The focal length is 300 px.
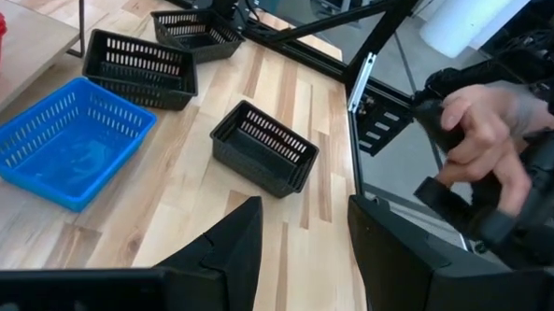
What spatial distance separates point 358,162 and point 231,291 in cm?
60.7

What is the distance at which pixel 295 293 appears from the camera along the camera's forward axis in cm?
40.5

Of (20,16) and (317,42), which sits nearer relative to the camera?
(20,16)

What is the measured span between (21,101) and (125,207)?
0.207 meters

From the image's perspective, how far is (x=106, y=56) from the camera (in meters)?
0.502

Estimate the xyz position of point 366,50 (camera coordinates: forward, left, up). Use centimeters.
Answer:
(76.6, -22.8, 26.6)

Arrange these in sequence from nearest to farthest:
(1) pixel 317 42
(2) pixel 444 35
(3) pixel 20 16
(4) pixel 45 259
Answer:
1. (4) pixel 45 259
2. (3) pixel 20 16
3. (1) pixel 317 42
4. (2) pixel 444 35

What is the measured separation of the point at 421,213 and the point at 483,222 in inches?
89.33

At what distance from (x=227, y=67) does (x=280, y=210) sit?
34.1cm

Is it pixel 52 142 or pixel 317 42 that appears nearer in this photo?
pixel 52 142

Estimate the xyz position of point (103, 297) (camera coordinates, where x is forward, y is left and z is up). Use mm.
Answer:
(36, 21, -17)

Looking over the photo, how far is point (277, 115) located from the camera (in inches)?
24.59

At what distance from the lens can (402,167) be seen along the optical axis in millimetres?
2562

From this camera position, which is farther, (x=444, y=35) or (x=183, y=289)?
(x=444, y=35)

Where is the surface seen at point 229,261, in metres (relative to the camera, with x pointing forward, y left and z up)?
(0.062, 0.010, -0.022)

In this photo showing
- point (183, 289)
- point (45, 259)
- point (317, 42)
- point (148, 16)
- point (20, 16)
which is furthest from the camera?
point (317, 42)

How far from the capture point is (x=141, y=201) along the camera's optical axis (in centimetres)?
39.2

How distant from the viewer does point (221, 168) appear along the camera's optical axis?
0.479 meters

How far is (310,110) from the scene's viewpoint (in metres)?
0.686

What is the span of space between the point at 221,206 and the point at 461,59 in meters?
5.405

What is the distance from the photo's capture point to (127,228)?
0.364 metres

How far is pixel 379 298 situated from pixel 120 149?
420mm

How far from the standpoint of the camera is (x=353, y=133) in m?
0.708
